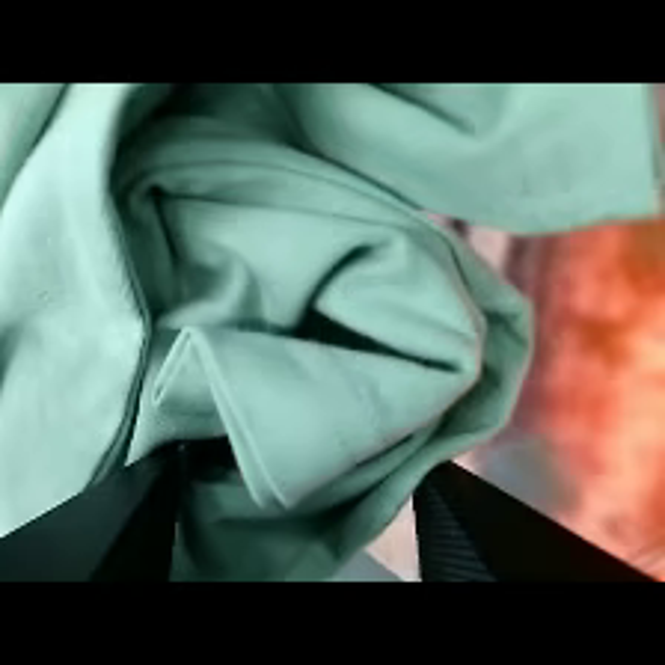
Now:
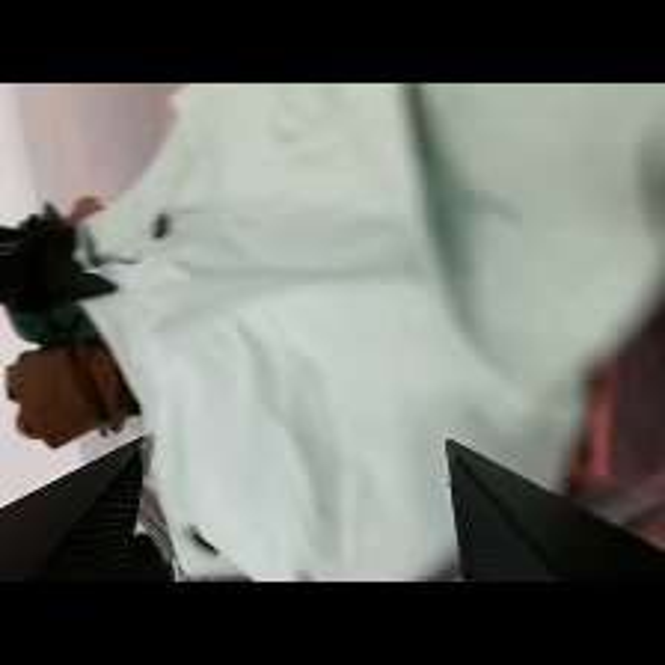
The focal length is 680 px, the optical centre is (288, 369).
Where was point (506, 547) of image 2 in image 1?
on the gripper
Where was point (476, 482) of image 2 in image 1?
on the gripper
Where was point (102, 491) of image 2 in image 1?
on the gripper
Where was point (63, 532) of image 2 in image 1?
on the gripper
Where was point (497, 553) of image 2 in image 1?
on the gripper
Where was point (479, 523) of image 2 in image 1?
on the gripper
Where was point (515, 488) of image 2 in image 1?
on the gripper
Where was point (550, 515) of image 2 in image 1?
on the gripper
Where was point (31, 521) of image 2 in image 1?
on the gripper
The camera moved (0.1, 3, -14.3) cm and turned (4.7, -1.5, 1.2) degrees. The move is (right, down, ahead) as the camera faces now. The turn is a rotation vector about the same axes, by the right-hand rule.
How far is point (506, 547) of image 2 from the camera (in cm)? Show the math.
In image 1: it moves with the camera, so can't triangulate
Depth ≈ 13.2 cm
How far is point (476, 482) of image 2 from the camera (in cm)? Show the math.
In image 1: it moves with the camera, so can't triangulate
Depth ≈ 14.5 cm
